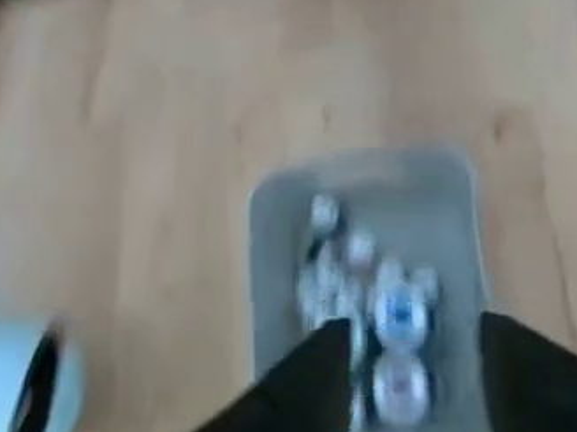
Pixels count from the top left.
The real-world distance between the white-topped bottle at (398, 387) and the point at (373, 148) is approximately seventeen centimetres.
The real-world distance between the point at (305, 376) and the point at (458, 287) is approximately thirty-two centimetres.
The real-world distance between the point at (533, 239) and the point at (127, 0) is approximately forty-one centimetres.
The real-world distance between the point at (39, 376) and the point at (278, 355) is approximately sixteen centimetres.
